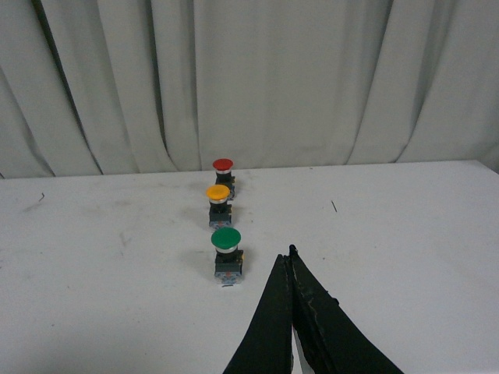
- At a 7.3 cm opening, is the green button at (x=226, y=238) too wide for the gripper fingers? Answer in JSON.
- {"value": false}
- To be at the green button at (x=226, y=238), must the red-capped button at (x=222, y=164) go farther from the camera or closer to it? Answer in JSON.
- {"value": "closer"}
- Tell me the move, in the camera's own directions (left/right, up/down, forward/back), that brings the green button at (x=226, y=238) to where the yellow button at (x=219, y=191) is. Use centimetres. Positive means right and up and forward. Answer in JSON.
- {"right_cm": -1.8, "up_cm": 5.9, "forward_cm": 9.7}
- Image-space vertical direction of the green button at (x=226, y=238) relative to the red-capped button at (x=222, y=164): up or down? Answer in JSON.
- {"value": "down"}
